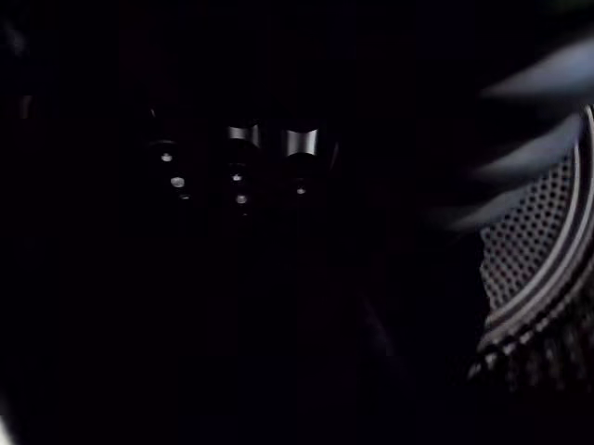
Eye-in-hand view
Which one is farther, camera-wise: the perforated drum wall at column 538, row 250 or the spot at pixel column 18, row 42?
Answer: The perforated drum wall at column 538, row 250.
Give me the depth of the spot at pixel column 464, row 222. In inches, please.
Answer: About 3 inches.
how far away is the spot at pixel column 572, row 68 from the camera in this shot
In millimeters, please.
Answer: About 48 millimeters.
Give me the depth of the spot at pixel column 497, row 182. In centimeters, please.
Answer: About 7 centimeters.
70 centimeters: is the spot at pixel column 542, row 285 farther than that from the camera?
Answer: No.
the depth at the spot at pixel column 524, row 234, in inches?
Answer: About 16 inches.
